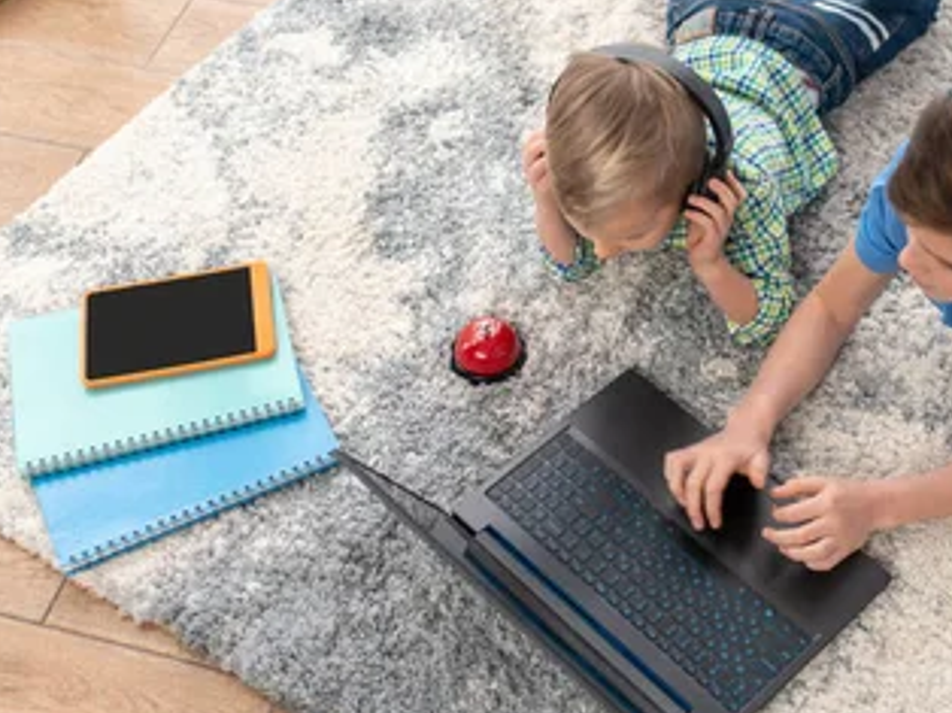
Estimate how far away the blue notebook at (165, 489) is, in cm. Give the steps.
Endpoints: (44, 531), (333, 429)
Real span ≈ 27.9 cm
Span in the image = √((333 - 44)² + (531 - 429)²) = 306 px
Focal length ≈ 1610 px
Depth = focal length × real span / span in the image = 1610 × 27.9 / 306 = 146.8 cm
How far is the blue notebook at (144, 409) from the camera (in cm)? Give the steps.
Endpoints: (10, 402), (290, 336)
Real span ≈ 27.0 cm
Span in the image = √((290 - 10)² + (402 - 336)²) = 288 px
Depth = focal length × real span / span in the image = 1610 × 27.0 / 288 = 150.9 cm
